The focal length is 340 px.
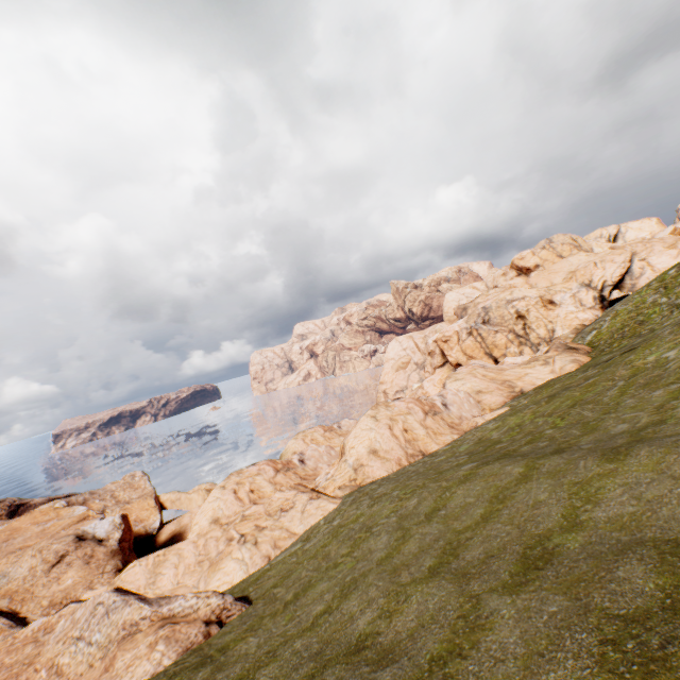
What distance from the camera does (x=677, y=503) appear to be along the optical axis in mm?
8453

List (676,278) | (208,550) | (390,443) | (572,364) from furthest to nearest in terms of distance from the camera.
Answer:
(676,278), (572,364), (390,443), (208,550)

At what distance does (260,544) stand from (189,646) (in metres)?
8.44

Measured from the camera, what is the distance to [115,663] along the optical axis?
13.8m

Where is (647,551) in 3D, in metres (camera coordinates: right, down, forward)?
(6.42, 4.42, 7.10)

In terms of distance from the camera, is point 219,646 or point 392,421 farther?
point 392,421

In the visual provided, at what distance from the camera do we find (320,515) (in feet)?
79.2

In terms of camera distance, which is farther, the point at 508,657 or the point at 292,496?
the point at 292,496

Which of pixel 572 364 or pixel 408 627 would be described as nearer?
pixel 408 627

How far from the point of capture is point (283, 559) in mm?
19984

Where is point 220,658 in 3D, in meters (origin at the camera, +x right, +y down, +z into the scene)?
(-4.16, 11.08, 11.84)

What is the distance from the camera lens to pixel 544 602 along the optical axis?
674cm

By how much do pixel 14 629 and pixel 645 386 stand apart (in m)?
45.2

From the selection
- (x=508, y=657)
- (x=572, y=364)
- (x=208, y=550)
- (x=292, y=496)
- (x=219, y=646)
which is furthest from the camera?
(x=572, y=364)

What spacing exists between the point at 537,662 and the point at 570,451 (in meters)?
11.8

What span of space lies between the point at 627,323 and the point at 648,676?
52.6m

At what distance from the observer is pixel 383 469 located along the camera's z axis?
29219 millimetres

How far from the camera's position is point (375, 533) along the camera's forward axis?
16094 millimetres

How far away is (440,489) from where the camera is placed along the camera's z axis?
16625 millimetres

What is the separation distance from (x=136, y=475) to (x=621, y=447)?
80.0m

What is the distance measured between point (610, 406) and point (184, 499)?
62.1 meters

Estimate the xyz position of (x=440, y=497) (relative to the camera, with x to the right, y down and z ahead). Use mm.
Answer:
(4670, 7338, 15812)

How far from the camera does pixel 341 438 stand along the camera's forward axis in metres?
57.3
